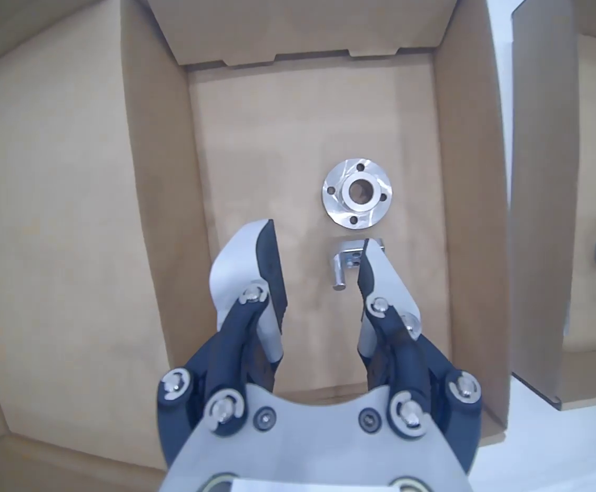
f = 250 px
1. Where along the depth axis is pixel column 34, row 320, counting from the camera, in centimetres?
approximately 17 cm
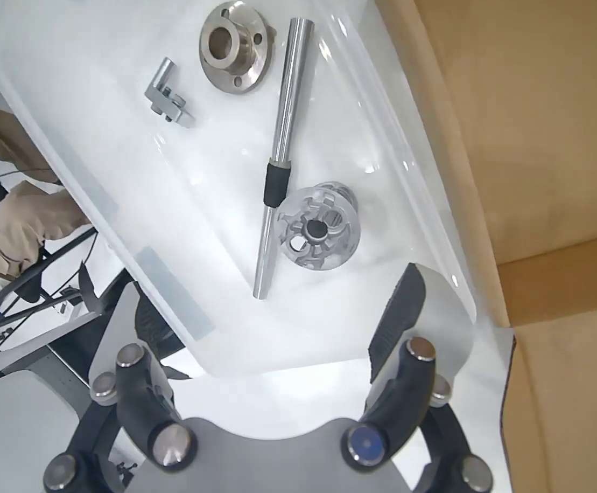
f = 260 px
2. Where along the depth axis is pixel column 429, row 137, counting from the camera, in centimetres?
approximately 17 cm
